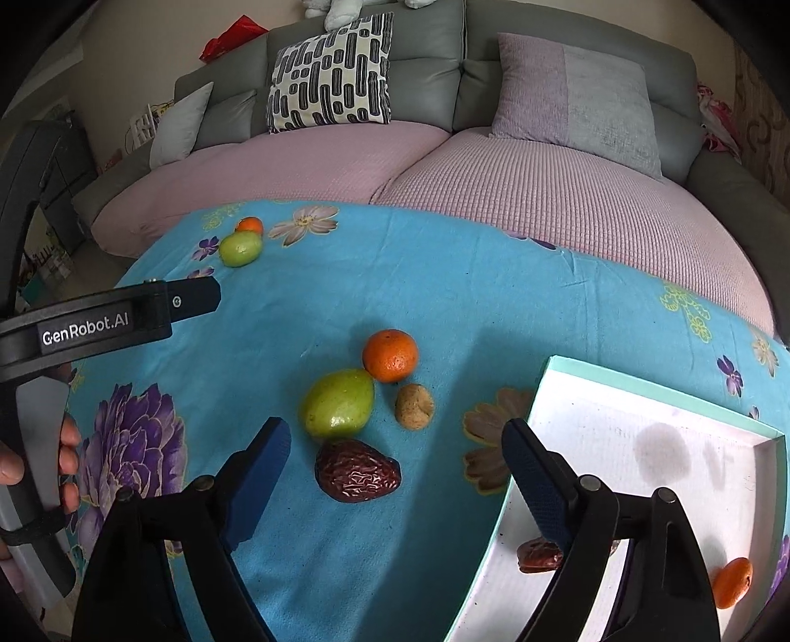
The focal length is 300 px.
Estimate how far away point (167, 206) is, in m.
0.570
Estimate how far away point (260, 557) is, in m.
0.128
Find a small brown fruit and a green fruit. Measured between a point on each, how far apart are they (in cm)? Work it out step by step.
Small brown fruit: at (414, 406), depth ≈ 16.5 cm
Green fruit: at (338, 404), depth ≈ 15.9 cm
Difference in the image plane ≈ 4.1 cm
Depth difference = 16.5 − 15.9 = 0.6 cm
Distance = √(difference in the image plane² + depth difference²) = √(4.1² + 0.6²) = 4.1 cm
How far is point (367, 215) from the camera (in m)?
0.316
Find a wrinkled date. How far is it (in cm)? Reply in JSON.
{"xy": [357, 470], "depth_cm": 13.8}
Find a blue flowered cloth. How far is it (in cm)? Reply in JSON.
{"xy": [445, 277], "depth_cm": 24.8}
